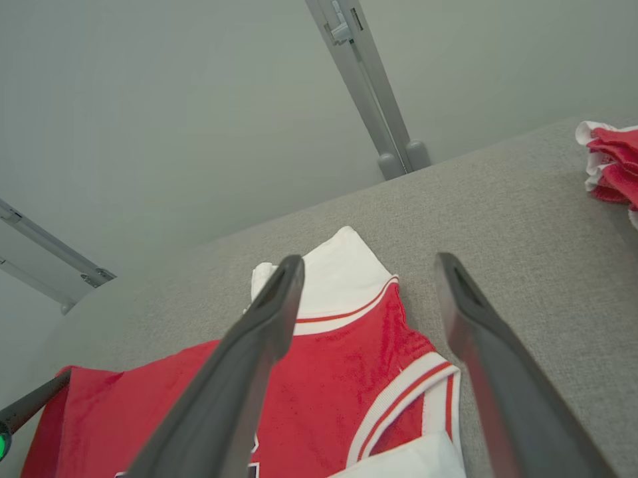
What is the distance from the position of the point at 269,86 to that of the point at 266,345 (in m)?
0.637

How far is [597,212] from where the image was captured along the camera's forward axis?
221 mm

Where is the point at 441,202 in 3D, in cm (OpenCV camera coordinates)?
(12.3, -3.6, 31.5)

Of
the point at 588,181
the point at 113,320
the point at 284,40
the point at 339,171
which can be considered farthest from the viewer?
the point at 339,171

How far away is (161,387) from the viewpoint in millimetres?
324

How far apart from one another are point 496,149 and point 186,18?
0.549 metres

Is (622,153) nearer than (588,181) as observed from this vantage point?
Yes

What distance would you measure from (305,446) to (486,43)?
63.0 cm

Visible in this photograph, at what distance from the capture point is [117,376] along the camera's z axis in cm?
37.3

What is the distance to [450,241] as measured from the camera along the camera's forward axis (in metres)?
0.272

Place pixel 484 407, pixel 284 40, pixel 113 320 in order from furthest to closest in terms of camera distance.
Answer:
pixel 284 40, pixel 113 320, pixel 484 407

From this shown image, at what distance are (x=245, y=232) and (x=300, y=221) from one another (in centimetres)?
10.3

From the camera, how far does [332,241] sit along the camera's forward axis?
0.347 m

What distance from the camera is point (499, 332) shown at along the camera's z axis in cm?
7.0

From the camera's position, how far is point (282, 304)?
3.46 inches

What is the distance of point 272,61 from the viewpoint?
59.7 centimetres

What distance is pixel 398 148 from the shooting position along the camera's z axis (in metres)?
0.685

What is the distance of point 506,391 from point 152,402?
343 millimetres

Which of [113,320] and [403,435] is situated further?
[113,320]

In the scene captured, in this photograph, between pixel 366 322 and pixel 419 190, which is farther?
pixel 419 190

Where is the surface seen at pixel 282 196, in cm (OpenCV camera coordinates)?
(-8.5, -10.2, 80.9)

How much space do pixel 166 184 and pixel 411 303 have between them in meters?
0.754

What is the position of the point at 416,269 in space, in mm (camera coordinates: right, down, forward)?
(82, 26, 269)
